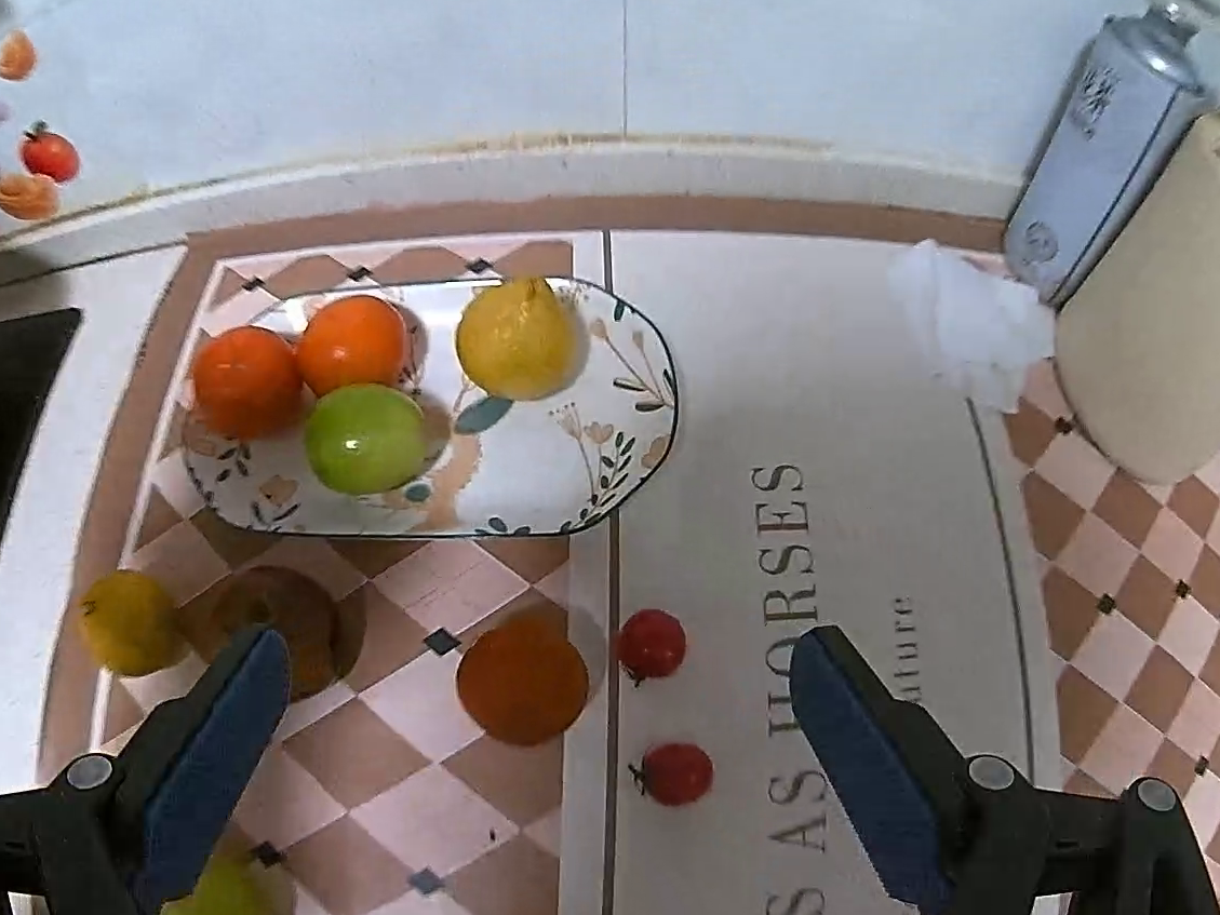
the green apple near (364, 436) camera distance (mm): 304
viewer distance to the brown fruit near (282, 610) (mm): 271
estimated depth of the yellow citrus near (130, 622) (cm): 27.7
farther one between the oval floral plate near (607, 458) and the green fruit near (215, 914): oval floral plate
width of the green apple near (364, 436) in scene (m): 0.060
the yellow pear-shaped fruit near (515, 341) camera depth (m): 0.316
